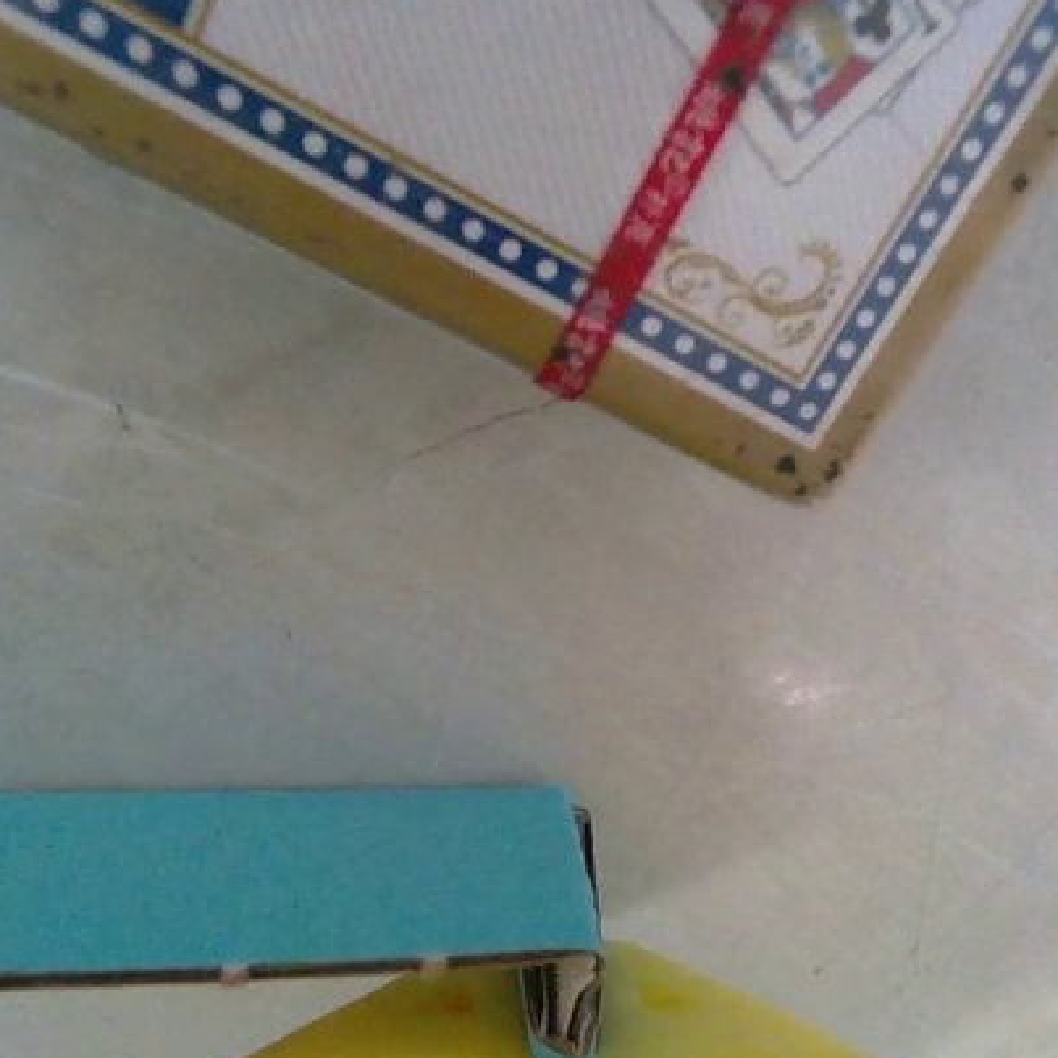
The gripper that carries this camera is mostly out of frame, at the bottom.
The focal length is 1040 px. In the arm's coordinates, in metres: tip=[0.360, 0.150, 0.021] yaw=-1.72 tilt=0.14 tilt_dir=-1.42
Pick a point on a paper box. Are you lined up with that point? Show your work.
Paper box: at (442, 140)
Where the gripper would land: (534, 937)
Error right in the image ~ -0.007 m
Error up in the image ~ 0.071 m
Image right, in the arm's axes = (cos(yaw), sin(yaw)) = (cos(-1.72), sin(-1.72)) = (-0.149, -0.989)
Image up, in the arm's axes = (-sin(yaw), cos(yaw)) = (0.989, -0.149)
Move = error right * image right + error up * image up = -0.007 * (-0.149, -0.989) + 0.071 * (0.989, -0.149) = (0.071, -0.004) m
Goal = tip + move = (0.360, 0.150) + (0.071, -0.004) = (0.431, 0.146) m
Length of the move = sqrt(0.071**2 + (-0.004)**2) = 0.071 m
Lined up (within 0.02 m)? 0.071 >= 0.02, so no
